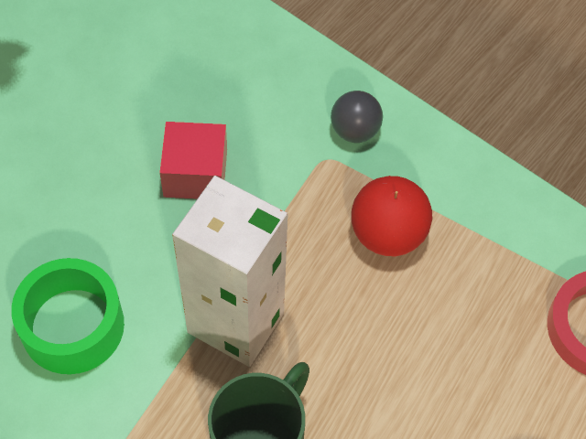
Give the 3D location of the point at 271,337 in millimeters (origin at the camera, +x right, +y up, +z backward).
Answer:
(-21, -113, -1060)

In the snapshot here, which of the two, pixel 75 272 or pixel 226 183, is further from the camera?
pixel 75 272

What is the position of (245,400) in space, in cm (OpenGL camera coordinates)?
(-4.2, -16.0, -98.2)

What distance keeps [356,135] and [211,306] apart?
0.885 ft

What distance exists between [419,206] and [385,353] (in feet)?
0.472

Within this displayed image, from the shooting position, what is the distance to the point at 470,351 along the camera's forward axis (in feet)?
3.472

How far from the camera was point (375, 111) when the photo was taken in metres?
1.133

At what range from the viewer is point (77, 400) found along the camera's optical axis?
40.45 inches

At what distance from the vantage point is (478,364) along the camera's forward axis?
105.2 centimetres

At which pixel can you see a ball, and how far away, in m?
(356,116), 1.126 m

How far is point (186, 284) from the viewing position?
958 mm

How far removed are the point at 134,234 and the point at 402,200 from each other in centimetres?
27.1

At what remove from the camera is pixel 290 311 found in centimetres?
107.4

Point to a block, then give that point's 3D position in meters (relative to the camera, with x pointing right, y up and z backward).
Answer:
(191, 157), at (-0.100, 0.061, -1.100)

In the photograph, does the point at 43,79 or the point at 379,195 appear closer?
the point at 379,195

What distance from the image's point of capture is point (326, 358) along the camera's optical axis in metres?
1.052

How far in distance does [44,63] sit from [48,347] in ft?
1.173

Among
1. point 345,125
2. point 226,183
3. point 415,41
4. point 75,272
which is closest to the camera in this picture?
point 226,183

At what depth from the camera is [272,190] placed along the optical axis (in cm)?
113.9
